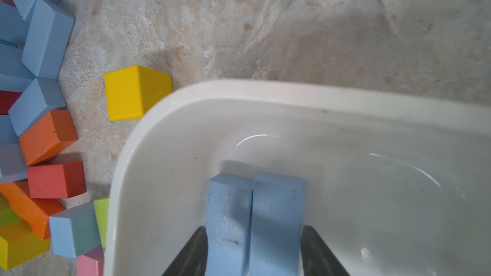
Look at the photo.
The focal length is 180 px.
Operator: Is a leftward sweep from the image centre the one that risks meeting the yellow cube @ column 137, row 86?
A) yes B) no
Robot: A
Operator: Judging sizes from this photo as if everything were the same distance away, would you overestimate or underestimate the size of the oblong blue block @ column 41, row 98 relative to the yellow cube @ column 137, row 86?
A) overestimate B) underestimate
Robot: B
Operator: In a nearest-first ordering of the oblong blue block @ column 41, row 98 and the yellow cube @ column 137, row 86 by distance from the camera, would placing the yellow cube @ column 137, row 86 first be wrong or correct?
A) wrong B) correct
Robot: B
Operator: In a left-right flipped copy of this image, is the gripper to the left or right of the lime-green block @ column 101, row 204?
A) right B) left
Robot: B
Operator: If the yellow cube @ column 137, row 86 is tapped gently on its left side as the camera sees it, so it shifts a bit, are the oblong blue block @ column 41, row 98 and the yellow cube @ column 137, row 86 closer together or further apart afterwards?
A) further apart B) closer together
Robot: A
